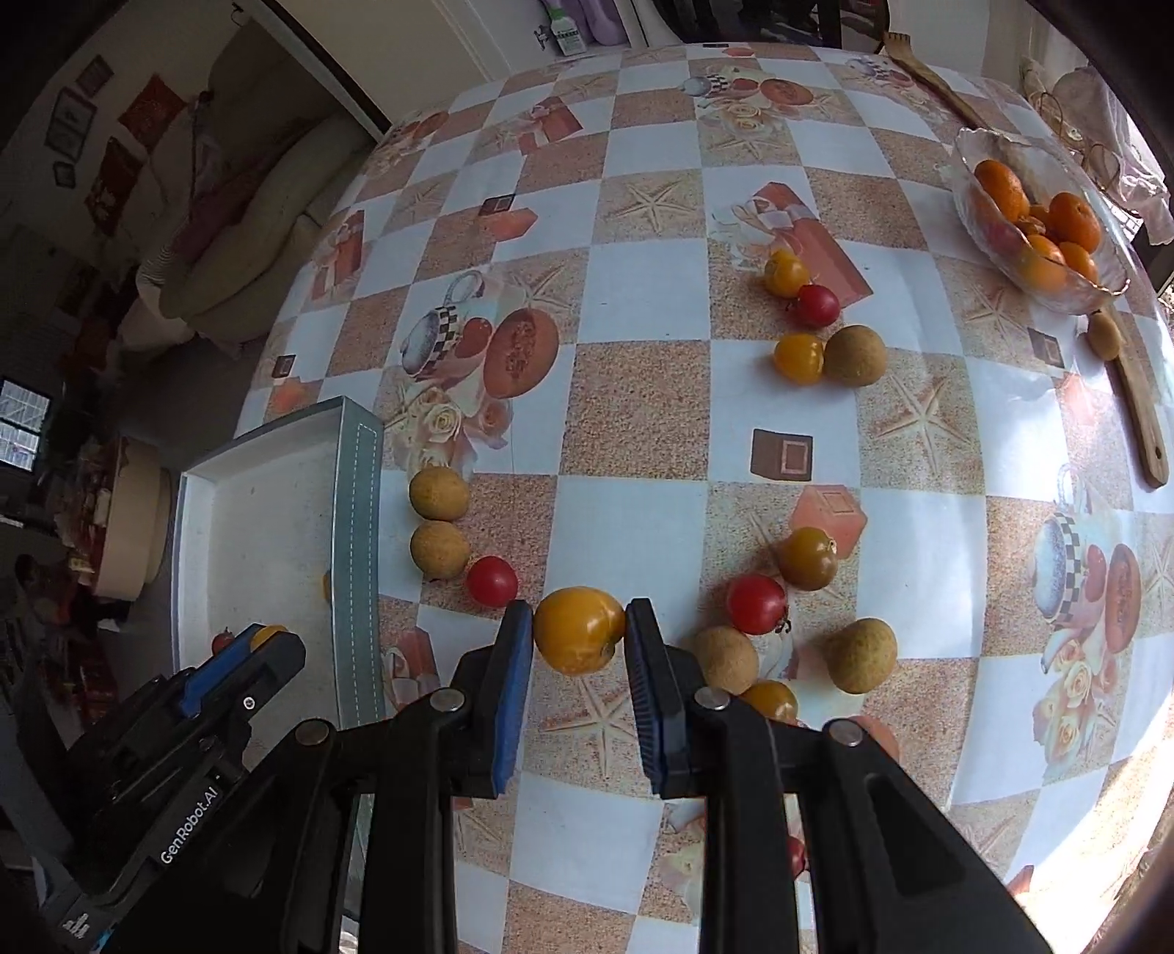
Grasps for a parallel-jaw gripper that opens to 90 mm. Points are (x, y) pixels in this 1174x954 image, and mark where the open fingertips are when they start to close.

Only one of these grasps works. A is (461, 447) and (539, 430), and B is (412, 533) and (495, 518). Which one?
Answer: B

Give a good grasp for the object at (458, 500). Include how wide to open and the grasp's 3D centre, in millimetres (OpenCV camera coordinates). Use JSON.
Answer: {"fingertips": [[447, 623], [464, 435]], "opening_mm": 88, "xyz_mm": [-55, 12, 201]}

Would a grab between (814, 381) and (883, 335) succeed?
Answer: No

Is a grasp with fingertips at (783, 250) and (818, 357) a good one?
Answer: No

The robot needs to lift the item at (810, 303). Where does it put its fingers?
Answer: [[768, 321], [827, 278]]

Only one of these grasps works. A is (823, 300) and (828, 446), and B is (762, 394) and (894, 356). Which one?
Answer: B

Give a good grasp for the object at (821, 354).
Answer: [[748, 375], [900, 361]]

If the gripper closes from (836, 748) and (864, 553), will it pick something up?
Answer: Yes

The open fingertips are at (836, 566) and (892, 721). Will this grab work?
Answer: Yes

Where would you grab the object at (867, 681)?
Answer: [[828, 715], [880, 590]]

